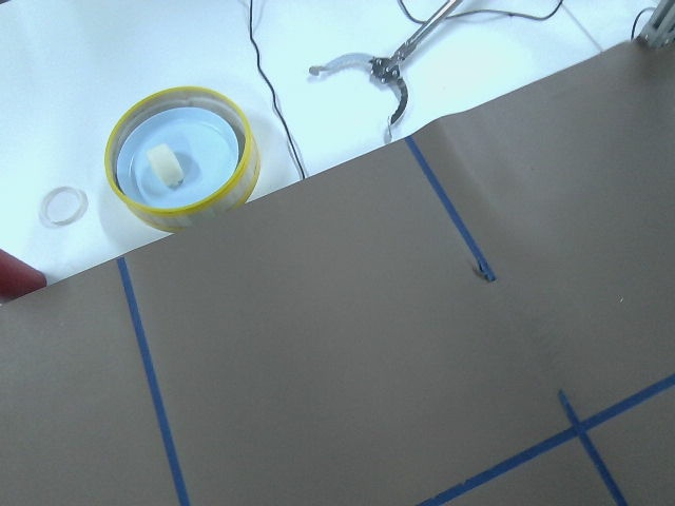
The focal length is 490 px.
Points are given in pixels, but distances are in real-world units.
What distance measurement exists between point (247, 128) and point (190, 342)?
26.4 cm

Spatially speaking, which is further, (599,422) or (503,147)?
(503,147)

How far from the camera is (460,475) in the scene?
0.440 m

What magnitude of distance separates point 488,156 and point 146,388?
0.439 metres

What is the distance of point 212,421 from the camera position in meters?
0.467

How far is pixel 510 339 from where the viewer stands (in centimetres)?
48.6

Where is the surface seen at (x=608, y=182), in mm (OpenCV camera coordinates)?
(301, -81, 546)

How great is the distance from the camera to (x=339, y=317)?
49.6 cm

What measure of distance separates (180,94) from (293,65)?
18.1 cm

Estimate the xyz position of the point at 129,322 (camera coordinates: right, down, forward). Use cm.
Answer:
(-21.6, 6.9, 50.8)

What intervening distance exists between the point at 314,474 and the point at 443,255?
0.820 ft

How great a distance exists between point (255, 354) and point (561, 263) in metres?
0.329

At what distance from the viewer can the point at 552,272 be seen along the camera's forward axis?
0.511 meters

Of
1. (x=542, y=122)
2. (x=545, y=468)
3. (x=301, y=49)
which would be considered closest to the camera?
(x=545, y=468)

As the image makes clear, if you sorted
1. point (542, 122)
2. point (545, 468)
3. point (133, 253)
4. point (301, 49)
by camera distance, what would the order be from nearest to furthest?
point (545, 468) → point (133, 253) → point (542, 122) → point (301, 49)

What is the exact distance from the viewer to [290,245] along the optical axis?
0.526 meters

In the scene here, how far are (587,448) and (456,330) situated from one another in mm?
157

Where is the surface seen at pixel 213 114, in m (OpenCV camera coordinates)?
(-0.159, -0.181, 0.628)

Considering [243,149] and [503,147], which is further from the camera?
[243,149]

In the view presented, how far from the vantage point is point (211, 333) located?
495 millimetres

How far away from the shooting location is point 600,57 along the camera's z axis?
2.011 feet

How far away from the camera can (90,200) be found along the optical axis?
60.7 centimetres
